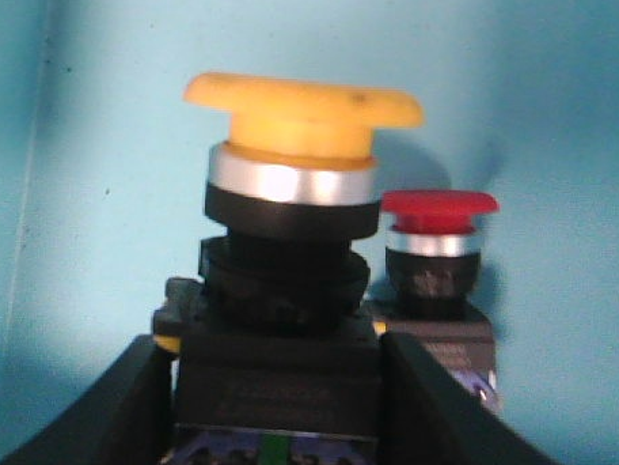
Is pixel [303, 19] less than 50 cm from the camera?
yes

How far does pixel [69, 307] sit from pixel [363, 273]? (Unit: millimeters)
167

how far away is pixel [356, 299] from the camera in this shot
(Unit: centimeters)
10.9

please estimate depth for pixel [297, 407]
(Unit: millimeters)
100

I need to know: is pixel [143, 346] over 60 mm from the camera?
yes

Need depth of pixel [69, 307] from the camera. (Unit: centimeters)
24.3

